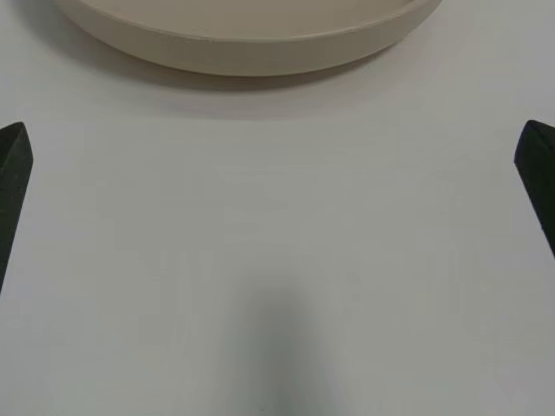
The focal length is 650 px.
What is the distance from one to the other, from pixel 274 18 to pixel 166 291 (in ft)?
0.499

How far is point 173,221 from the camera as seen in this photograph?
0.225 meters

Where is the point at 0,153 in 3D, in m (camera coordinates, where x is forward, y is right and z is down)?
(0.105, -0.047, -0.009)

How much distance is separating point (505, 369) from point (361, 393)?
0.146ft

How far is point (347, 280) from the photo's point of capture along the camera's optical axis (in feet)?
0.706

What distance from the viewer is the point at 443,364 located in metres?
0.199

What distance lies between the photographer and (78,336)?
195mm

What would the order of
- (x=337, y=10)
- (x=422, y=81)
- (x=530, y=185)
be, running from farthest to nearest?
(x=337, y=10) > (x=422, y=81) > (x=530, y=185)

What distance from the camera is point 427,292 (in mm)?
214

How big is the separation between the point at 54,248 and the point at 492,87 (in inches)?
7.61

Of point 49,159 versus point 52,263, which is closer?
point 52,263

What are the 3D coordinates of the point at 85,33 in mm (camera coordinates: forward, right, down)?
(292, -90, -82)

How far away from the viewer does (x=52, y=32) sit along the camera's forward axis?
290 millimetres

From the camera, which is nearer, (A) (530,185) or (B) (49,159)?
(A) (530,185)

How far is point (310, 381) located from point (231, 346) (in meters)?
0.026

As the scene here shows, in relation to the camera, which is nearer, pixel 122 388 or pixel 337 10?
pixel 122 388

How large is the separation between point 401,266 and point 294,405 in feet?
0.201

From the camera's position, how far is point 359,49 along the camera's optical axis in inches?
10.46

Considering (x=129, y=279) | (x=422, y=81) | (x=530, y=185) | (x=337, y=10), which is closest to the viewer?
(x=530, y=185)

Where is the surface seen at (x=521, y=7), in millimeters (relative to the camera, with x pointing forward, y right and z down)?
(324, 121, -100)

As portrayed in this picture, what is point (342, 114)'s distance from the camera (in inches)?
10.48

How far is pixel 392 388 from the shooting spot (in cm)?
19.2
